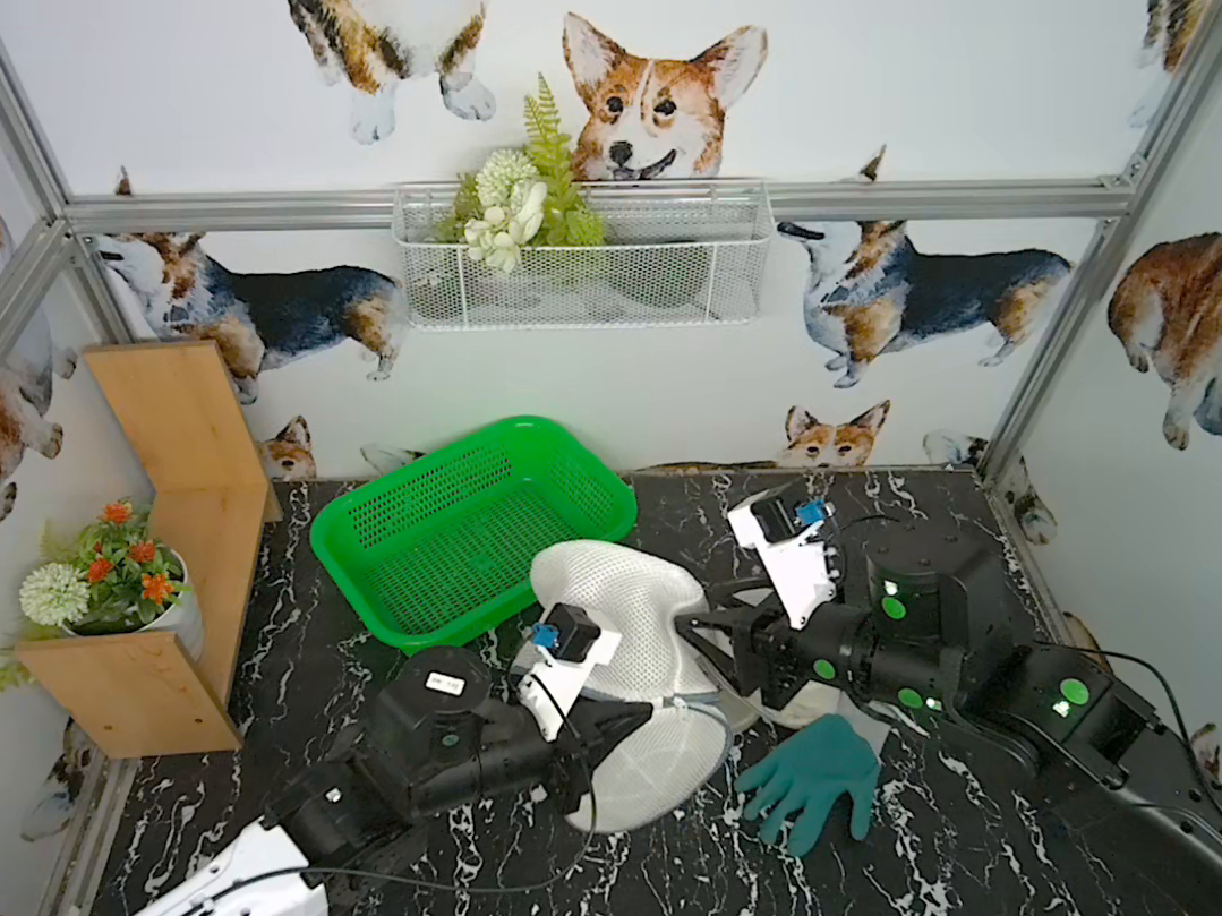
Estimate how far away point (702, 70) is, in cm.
86.7
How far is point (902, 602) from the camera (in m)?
0.493
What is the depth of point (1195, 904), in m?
0.445
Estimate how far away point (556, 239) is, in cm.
83.8
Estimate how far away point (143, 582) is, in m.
0.850
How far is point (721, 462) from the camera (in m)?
1.286
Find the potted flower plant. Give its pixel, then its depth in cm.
(117, 576), 84.0 cm
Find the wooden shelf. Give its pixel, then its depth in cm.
(136, 694), 85.3 cm
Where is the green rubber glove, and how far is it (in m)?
(827, 758), 0.945 m
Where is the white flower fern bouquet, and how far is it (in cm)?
(511, 205), 81.0 cm
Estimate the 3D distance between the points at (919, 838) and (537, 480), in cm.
65.6
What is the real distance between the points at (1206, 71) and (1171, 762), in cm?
76.6
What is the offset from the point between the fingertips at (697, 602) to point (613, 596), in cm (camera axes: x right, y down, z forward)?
-6.7, -0.6, -1.1
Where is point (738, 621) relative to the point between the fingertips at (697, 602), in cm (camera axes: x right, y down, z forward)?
1.4, 0.7, -8.9
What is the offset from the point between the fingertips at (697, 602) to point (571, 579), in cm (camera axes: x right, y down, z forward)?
-9.9, -1.9, -1.1
